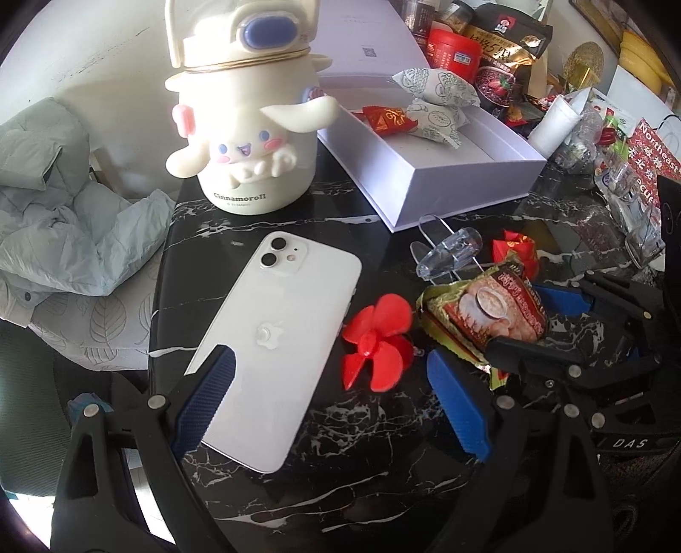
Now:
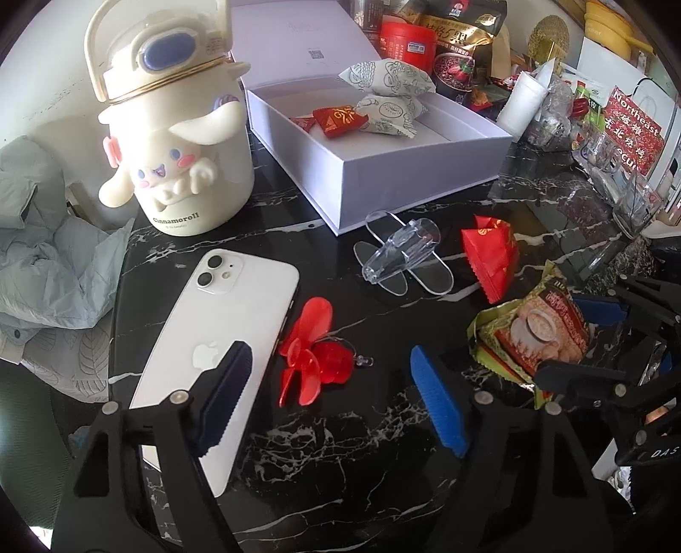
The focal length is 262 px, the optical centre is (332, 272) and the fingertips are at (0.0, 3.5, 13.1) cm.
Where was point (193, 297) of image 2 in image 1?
[255, 276]
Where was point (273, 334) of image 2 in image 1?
[338, 319]
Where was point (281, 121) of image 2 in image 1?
[346, 116]
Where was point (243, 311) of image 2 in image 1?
[308, 294]
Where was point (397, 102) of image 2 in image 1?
[445, 112]
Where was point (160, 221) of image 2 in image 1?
[222, 197]
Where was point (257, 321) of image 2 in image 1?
[323, 305]
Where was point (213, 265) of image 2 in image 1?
[277, 247]
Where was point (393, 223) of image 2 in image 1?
[440, 227]
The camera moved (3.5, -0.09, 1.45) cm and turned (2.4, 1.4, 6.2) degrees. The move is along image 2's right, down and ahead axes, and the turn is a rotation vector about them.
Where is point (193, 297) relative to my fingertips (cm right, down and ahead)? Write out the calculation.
In image 1: (255, 276)
Lens distortion: too large to triangulate
Estimated depth ≈ 14.6 cm
Right of the camera ≈ -8.7 cm
Down from the camera ≈ 1.6 cm
From the fingertips = (right, down, depth) − fingertips = (-8.7, 1.6, 14.6) − (0.0, 3.5, 13.1) = (-8.7, -1.9, 1.5) cm
Would closing now pinch that exact spot? no
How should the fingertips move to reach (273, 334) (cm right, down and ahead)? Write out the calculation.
In image 1: (338, 319)
Lens distortion: small
Corrected for the turn = (338, 319) rotated by (-2.4, -1.4, -6.2) degrees = (337, 330)
Shift in x = 337 − 273 = 64 px
Pixels from centre = 337 − 332 = 5 px
Depth = (focal length × move right − pixels from centre × move ahead) ÷ shift = (262 × 3.5 − 5 × 1.45) ÷ 64 = (917 − 7.25) ÷ 64 = 909.75 ÷ 64 = 14.2 cm
Right of the camera ≈ -3.3 cm
Down from the camera ≈ 3.5 cm
From the fingertips = (right, down, depth) − fingertips = (-3.3, 3.5, 14.2) − (0.0, 3.5, 13.1) = (-3.3, 0.0, 1.1) cm
Would closing now pinch that exact spot? maybe
